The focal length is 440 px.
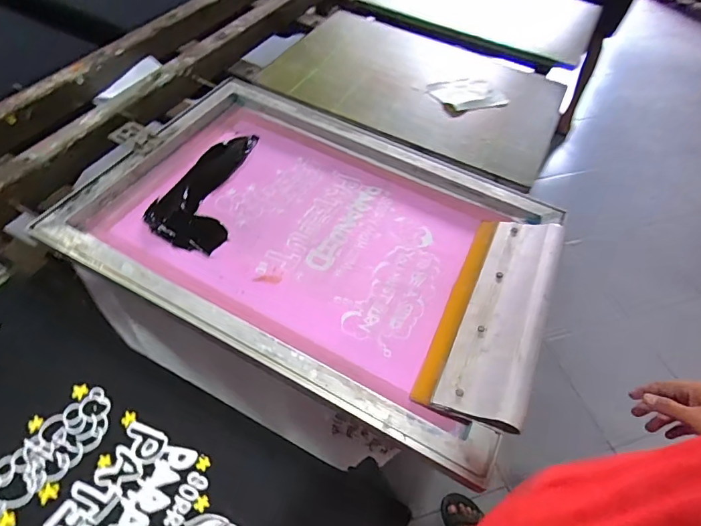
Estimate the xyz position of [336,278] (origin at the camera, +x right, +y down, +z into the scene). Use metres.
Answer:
(-0.020, 0.021, 0.632)

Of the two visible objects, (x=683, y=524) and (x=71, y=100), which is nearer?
(x=683, y=524)

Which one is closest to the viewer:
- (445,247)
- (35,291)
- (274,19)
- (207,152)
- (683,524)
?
(683,524)

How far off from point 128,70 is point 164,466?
76.5cm

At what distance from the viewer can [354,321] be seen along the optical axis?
59.6 cm

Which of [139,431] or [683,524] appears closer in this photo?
[683,524]

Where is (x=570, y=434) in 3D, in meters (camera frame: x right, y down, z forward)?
(0.899, 0.702, 1.851)

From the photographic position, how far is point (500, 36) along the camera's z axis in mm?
1688

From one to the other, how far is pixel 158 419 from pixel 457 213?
0.525 m

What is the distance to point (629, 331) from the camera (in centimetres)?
182.7

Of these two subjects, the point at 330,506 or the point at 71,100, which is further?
the point at 71,100

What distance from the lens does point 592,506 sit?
0.311m

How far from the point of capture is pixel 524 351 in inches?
20.86

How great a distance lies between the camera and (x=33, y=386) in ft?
1.639

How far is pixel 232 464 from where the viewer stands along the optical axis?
18.50 inches

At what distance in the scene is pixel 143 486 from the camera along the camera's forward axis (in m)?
0.452

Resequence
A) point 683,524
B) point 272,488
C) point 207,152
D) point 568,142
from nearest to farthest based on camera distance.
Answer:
point 683,524, point 272,488, point 207,152, point 568,142

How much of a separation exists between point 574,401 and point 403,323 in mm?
1581

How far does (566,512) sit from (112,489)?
418 mm

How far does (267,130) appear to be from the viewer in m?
0.815

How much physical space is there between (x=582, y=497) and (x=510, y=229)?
0.422m

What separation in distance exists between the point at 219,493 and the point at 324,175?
0.505 m

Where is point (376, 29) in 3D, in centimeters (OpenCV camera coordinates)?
(6.6, -59.2, 112.8)
